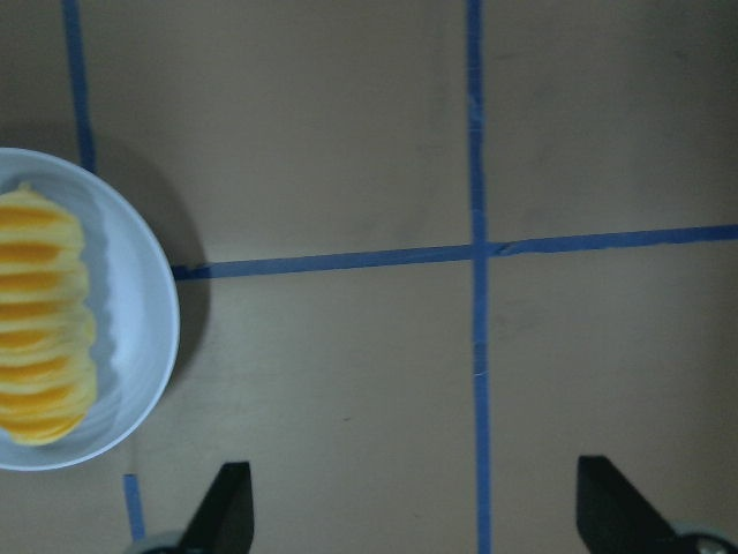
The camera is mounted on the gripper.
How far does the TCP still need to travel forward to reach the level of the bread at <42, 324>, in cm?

15

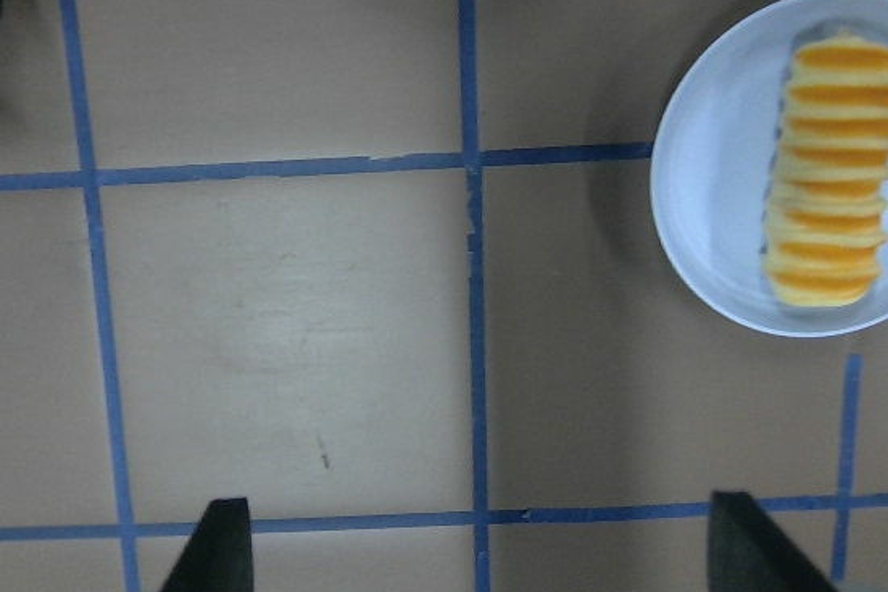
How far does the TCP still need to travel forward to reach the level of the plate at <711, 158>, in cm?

32

